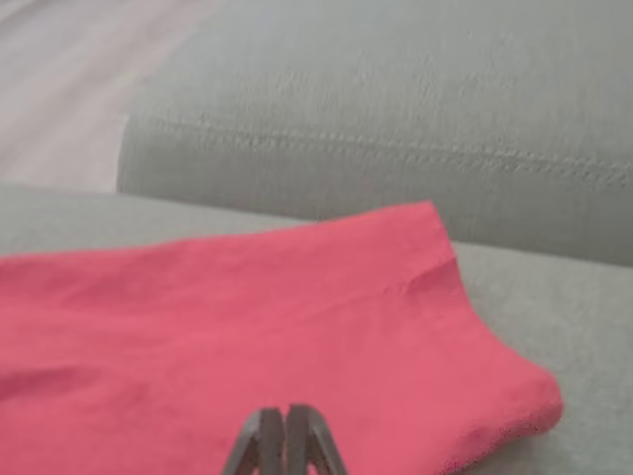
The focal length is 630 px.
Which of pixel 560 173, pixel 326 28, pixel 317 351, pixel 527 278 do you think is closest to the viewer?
pixel 317 351

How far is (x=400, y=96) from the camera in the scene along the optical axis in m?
0.437

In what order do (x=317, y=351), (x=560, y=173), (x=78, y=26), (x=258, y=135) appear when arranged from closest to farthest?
(x=317, y=351) → (x=560, y=173) → (x=258, y=135) → (x=78, y=26)

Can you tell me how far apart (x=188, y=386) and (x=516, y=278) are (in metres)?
0.141

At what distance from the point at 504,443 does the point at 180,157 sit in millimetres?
339

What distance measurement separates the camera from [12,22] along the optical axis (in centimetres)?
170.7

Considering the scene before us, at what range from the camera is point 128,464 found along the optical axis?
156mm

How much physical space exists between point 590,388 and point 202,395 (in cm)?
12.0

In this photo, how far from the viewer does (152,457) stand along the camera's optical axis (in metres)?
0.158

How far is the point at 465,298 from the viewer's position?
0.222m

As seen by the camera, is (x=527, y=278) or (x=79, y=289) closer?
(x=79, y=289)

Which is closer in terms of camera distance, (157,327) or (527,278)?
(157,327)

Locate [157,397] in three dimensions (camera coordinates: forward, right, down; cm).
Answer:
(17.5, -4.6, 4.6)

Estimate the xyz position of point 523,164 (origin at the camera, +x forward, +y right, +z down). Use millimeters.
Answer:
(400, 123, -41)

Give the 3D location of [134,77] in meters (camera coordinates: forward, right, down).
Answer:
(1.382, -0.380, -0.326)

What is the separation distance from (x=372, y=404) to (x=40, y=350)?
0.101 m

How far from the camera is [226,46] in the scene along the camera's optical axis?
1.659 ft

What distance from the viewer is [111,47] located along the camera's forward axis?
152.1cm

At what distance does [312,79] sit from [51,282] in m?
0.277

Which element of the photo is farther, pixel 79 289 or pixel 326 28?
pixel 326 28

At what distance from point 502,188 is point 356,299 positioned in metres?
0.211

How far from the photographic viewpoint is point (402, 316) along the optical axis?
21.6 centimetres

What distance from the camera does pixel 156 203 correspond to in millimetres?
342
